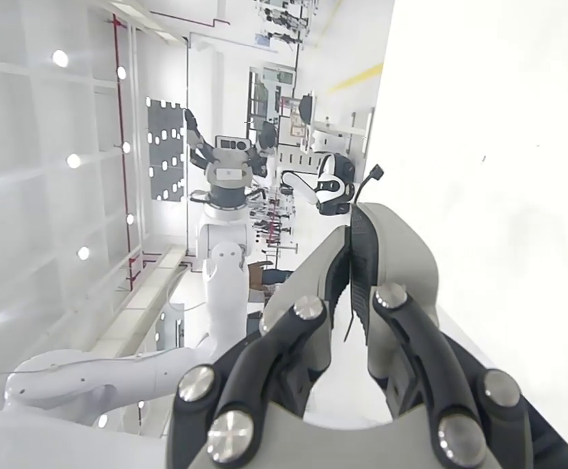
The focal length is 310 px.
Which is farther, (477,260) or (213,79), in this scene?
(213,79)

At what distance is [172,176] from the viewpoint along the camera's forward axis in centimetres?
787.6

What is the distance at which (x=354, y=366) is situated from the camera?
2.775 m

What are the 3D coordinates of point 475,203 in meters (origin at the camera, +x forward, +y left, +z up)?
(0.334, -0.239, 0.038)

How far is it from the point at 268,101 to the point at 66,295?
5.381 m

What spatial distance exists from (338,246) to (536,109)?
294 mm

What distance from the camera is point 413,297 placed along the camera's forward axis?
3.61 inches

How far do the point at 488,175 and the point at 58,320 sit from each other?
7.495 meters

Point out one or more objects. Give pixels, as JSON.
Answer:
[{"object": "thin black zip tie", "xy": [378, 171]}]

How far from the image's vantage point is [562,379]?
21.3 centimetres

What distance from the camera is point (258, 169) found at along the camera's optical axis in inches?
20.77

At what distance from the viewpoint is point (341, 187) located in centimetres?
293.3

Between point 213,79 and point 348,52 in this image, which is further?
point 213,79

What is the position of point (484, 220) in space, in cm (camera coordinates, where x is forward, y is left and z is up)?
(31.7, -23.9, 1.6)

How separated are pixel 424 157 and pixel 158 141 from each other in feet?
26.534

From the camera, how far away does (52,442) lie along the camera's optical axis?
0.456 metres

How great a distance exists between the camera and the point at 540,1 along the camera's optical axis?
248mm

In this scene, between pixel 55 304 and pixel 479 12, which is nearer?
pixel 479 12
